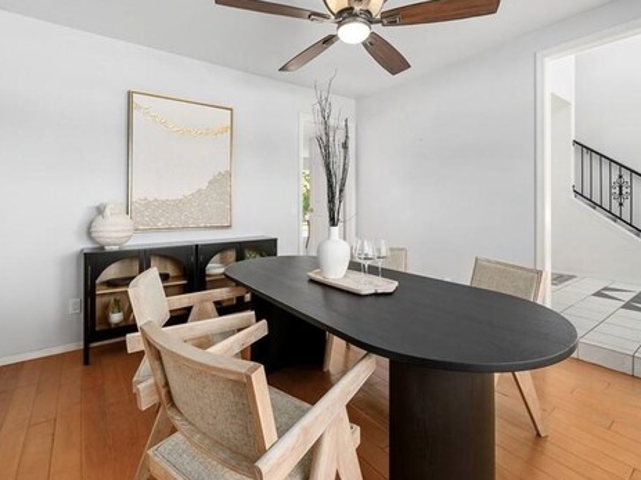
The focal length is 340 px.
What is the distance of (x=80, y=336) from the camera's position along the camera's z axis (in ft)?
9.08

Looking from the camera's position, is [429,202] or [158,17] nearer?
[158,17]

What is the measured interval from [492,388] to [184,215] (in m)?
2.82

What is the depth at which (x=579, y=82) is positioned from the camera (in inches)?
212

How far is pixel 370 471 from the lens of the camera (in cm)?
148

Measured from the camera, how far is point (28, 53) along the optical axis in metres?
2.46

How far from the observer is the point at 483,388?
3.60 ft

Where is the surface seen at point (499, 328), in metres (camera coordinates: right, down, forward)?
(0.58, 0.28, 1.10)

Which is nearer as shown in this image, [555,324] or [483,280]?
[555,324]

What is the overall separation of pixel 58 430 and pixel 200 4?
270 cm

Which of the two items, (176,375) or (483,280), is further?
(483,280)

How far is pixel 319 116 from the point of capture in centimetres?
395

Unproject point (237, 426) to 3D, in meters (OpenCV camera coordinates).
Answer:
(-0.18, 0.40, 0.75)

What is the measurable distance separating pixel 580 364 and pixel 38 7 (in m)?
4.60

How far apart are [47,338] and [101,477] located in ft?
5.59

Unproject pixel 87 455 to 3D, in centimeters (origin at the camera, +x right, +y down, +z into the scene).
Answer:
(-105, 97, 157)

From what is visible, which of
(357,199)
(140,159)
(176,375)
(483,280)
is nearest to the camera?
(176,375)

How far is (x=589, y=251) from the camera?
15.2 feet

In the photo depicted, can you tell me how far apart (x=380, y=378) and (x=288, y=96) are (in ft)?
10.1

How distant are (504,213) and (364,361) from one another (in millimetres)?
2545

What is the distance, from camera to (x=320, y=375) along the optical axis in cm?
228

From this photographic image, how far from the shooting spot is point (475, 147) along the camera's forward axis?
3.18m

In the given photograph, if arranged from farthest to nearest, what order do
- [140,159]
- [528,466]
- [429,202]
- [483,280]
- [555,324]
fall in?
[429,202] → [140,159] → [483,280] → [528,466] → [555,324]
